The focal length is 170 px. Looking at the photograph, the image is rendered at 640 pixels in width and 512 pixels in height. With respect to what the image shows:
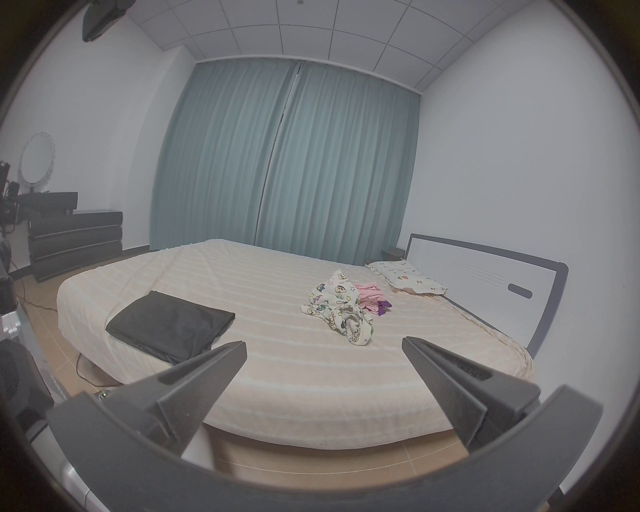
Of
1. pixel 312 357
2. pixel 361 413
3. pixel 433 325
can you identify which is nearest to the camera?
pixel 361 413

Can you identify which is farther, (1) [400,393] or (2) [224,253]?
(2) [224,253]

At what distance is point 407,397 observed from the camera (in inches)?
12.83

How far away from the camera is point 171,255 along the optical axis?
2.729ft

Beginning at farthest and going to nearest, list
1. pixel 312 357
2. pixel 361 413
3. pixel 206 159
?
pixel 206 159
pixel 312 357
pixel 361 413

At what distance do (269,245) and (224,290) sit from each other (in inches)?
53.76

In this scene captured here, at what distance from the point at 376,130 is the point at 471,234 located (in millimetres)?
1613

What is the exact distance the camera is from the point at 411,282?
3.724ft

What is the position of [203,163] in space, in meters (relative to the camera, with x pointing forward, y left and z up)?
(1.721, 1.425, 1.148)

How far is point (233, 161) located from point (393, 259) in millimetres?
2217

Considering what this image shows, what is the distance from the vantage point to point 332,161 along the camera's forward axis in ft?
5.962

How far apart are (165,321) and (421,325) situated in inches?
37.51

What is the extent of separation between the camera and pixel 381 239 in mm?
2081

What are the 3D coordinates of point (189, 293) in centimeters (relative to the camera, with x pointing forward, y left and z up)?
(54.9, 48.8, -13.9)

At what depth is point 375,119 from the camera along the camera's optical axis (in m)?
1.716

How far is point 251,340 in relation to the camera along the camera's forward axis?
42.6cm

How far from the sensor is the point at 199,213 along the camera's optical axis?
1.855 m

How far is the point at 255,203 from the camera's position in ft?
6.119

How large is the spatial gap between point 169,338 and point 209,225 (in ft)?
6.457

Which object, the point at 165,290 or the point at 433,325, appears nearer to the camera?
the point at 165,290

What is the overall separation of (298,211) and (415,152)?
1.673 meters

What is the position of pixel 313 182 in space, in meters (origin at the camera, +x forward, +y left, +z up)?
(1.858, 0.063, 0.841)
